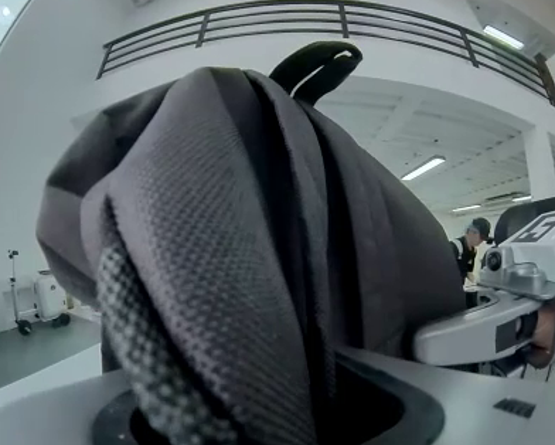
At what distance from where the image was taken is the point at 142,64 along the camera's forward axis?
71.40 inches

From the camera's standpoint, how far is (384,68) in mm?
1582

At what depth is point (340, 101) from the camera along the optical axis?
7.579ft

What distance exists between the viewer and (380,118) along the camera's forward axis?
2527 mm

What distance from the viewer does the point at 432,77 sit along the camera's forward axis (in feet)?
5.034

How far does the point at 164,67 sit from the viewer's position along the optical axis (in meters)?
1.777
